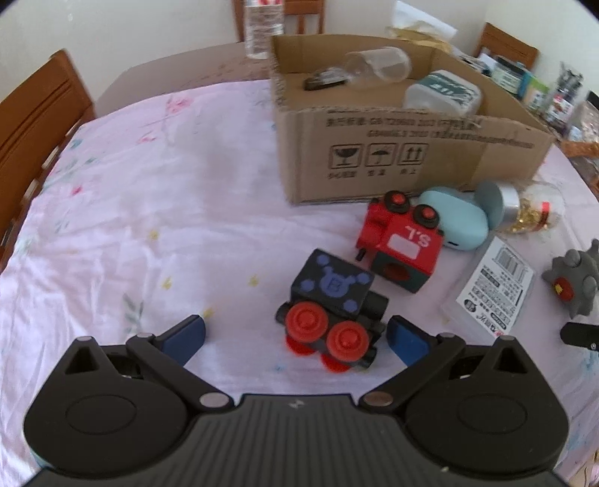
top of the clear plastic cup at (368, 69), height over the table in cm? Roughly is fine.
Its top is 6 centimeters up.

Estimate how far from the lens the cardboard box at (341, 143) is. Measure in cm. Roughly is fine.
Approximately 15 centimeters.

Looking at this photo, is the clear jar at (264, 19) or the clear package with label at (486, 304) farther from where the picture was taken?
Looks like the clear jar.

